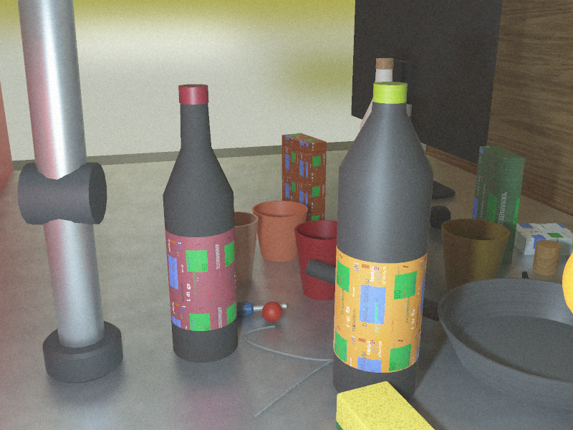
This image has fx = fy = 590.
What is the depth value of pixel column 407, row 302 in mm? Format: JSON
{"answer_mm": 554}

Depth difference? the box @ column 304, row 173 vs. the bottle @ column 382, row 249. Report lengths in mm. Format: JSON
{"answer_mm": 459}

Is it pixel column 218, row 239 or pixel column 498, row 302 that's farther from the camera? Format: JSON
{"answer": "pixel column 498, row 302"}

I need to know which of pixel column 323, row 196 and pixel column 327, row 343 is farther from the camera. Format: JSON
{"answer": "pixel column 323, row 196"}

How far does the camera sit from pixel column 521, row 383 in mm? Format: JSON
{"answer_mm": 575}

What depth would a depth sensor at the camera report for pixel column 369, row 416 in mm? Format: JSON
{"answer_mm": 513}

